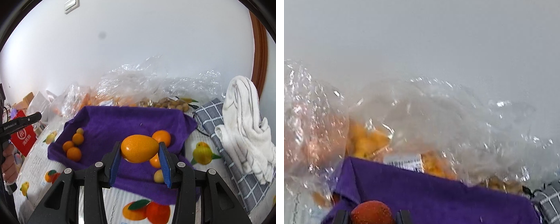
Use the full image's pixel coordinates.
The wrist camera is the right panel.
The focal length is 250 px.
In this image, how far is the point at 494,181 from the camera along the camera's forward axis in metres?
0.407

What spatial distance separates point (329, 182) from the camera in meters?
0.248

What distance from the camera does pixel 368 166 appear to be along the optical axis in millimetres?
292

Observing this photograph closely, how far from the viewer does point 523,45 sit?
16.56 inches

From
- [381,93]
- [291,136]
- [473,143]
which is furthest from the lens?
[473,143]

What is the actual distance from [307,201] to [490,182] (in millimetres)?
296

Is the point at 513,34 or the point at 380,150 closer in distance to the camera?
the point at 380,150

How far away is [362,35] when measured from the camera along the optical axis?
0.346 metres

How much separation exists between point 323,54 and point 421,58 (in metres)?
0.150

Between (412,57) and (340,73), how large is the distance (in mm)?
114

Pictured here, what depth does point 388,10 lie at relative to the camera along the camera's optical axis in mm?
339

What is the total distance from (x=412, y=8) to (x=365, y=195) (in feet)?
0.890

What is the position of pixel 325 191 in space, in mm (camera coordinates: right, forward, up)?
(-102, 239, -84)

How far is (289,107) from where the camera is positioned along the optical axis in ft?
0.836

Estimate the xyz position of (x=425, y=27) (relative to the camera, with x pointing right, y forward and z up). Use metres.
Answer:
(0.009, 0.366, 0.130)

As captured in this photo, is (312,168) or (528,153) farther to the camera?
(528,153)

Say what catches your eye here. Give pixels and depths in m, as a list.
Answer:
- purple towel [455, 220]: 0.322 m

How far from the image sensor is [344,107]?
1.041ft
